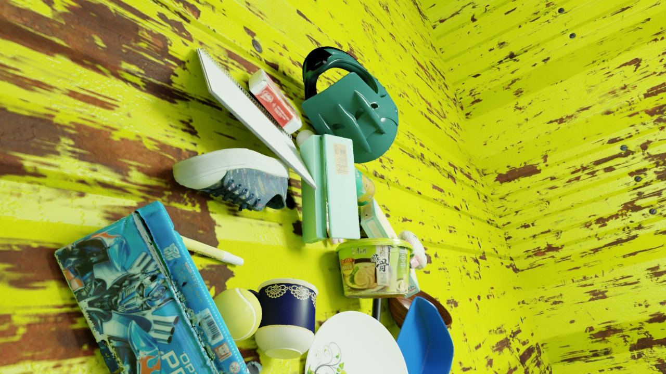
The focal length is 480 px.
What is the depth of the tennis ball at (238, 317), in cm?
59.1
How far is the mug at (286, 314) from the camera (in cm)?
65.2
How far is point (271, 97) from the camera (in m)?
0.860
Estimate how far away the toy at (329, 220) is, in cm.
93.5
